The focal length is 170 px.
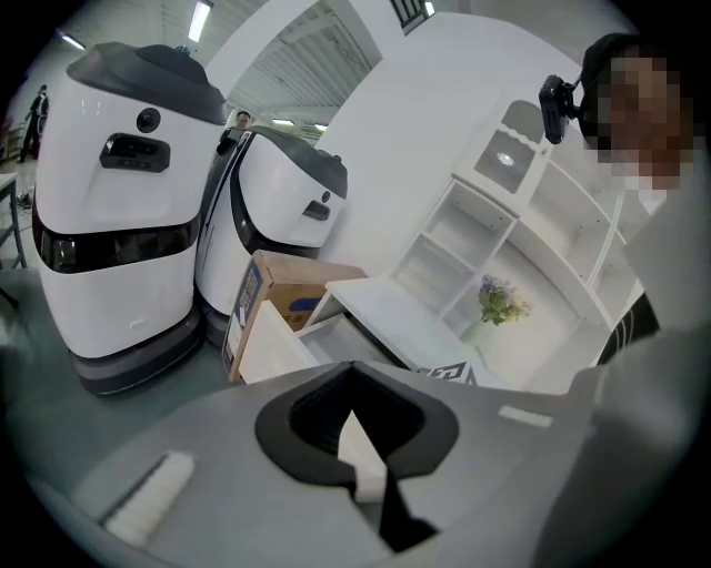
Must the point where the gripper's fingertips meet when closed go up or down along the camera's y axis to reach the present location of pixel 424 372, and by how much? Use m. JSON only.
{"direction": "down", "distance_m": 0.087}

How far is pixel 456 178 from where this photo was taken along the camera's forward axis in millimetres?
525

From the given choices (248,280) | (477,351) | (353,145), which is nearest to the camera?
(248,280)

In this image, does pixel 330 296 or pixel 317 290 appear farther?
pixel 317 290

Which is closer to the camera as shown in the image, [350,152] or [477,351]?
[477,351]

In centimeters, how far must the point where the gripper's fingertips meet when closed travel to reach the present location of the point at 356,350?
43.1

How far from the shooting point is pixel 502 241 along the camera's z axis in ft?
1.55

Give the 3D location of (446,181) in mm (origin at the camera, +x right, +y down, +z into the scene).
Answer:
(365, -392, 550)

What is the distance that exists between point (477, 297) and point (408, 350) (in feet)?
2.05

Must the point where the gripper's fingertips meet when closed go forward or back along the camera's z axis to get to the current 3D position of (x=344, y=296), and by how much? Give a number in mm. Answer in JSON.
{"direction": "forward", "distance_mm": 261}

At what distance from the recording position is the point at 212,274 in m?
0.61

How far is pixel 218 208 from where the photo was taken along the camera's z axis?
1.817 feet

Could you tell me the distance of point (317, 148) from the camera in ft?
3.80

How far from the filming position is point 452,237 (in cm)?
76.4

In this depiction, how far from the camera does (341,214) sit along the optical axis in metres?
1.07

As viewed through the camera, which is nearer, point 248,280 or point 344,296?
point 344,296

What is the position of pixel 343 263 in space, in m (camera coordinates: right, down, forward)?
(-0.058, -0.115, 1.069)

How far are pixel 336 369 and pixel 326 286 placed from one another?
29.6 centimetres

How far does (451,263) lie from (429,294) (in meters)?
0.19

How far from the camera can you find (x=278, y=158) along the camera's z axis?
48.1 centimetres

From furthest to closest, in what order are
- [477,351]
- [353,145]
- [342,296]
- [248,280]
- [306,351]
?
[353,145] > [477,351] > [248,280] > [342,296] > [306,351]

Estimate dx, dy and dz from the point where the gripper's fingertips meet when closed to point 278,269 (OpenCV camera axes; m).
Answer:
(-0.220, -0.088, 0.344)

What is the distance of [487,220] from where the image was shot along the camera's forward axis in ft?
1.98

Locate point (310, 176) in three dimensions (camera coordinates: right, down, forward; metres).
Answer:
(-0.158, -0.392, 0.559)

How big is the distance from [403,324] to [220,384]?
0.85 metres

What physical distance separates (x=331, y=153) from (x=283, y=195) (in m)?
0.87

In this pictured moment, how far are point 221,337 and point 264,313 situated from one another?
2.334 ft
